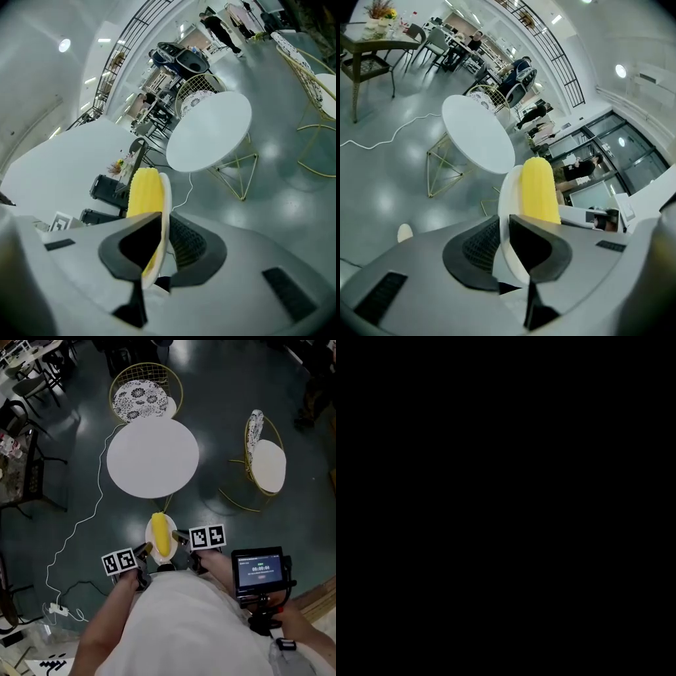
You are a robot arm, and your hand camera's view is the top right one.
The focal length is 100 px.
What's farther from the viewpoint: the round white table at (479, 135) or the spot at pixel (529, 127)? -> spot at pixel (529, 127)
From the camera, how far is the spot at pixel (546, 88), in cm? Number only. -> 440.7
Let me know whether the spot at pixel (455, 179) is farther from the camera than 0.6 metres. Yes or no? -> Yes.
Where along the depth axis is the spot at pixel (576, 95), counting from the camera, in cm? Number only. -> 394.5
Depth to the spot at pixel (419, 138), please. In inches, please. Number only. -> 28.9
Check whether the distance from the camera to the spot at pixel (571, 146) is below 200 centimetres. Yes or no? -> No.
